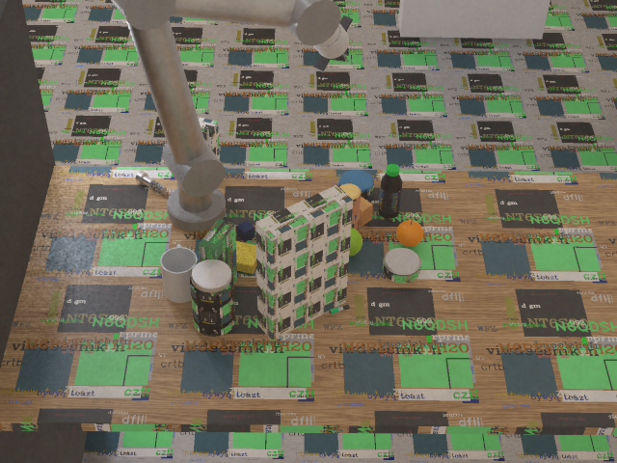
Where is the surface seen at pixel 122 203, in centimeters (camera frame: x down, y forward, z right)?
(-6.8, 241.8, -44.5)

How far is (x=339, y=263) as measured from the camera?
2.101m

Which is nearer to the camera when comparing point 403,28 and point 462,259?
point 462,259

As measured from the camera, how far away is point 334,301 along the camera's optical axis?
7.138 ft

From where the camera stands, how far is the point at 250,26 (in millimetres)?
4499

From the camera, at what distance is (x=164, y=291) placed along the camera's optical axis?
2204 mm

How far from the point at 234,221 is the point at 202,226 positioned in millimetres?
82

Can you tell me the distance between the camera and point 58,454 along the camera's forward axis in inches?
101.95

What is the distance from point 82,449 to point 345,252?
48.50 inches

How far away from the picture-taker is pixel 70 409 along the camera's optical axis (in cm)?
199.1

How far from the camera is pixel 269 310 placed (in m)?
2.066

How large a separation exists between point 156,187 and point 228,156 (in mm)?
1444

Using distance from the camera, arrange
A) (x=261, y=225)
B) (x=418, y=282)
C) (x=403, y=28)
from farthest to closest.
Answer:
1. (x=403, y=28)
2. (x=418, y=282)
3. (x=261, y=225)

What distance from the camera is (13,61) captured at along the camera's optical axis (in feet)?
7.002

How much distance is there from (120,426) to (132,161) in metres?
1.982

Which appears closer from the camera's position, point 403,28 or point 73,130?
point 73,130

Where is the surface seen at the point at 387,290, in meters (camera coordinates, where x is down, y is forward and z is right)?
(0.131, 2.234, 0.174)
